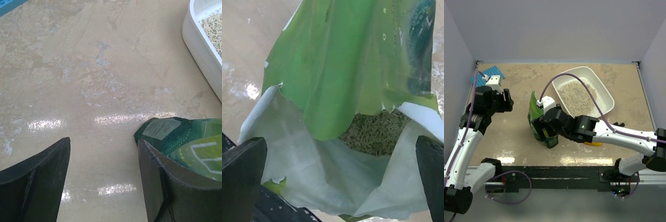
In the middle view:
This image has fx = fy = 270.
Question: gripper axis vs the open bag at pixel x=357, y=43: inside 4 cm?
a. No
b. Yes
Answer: a.

